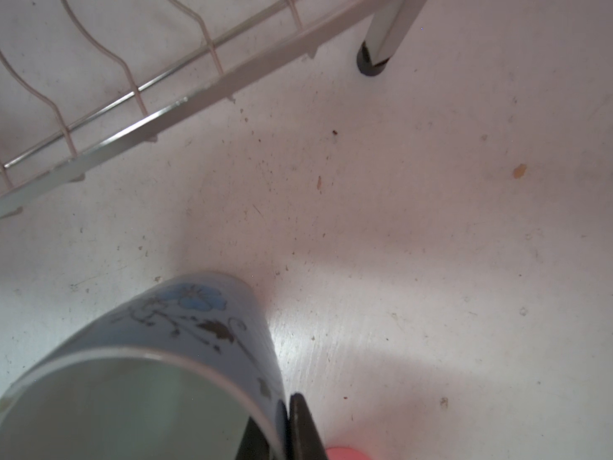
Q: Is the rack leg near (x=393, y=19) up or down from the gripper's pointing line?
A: up
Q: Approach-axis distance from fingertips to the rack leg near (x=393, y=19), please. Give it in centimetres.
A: 7.2
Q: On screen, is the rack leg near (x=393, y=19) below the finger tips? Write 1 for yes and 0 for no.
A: 0
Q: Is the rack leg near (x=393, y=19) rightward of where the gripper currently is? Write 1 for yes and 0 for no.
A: 1
